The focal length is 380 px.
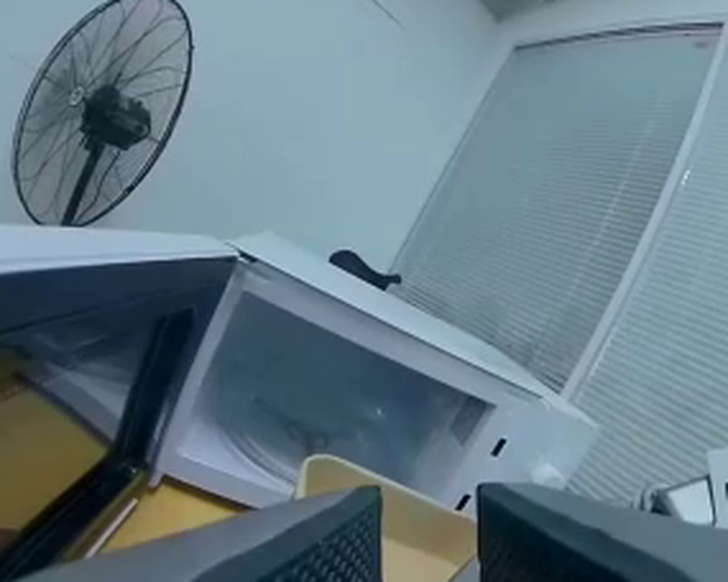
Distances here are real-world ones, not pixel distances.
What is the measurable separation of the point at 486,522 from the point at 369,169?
1.80 meters

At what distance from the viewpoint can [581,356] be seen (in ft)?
3.11

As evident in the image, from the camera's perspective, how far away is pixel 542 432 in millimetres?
369

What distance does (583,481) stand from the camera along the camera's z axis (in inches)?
32.06

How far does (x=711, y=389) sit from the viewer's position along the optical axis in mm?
648

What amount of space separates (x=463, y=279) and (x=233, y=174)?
1.04 metres

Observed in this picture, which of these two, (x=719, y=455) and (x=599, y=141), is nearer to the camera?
(x=719, y=455)

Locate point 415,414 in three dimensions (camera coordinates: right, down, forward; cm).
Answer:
(6.6, 16.8, 50.1)

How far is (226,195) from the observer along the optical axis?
1593 millimetres

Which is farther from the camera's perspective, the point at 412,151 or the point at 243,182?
the point at 412,151

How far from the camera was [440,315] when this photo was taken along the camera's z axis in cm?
146.8

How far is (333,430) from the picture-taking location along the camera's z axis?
53.1 centimetres

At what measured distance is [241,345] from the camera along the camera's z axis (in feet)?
1.87

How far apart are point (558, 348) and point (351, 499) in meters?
1.09

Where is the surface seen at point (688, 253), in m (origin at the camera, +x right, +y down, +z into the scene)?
(0.832, -0.104, 0.786)

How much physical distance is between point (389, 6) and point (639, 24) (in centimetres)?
114.7

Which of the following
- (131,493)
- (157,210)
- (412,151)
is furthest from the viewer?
(412,151)

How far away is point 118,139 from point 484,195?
1.33 meters

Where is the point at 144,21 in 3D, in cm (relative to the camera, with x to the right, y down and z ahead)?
(-68.9, -80.7, 98.7)

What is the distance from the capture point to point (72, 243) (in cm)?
13.7

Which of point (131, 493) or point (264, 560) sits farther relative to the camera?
point (131, 493)

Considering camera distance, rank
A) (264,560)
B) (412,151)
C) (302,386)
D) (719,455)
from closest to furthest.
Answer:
(264,560)
(719,455)
(302,386)
(412,151)
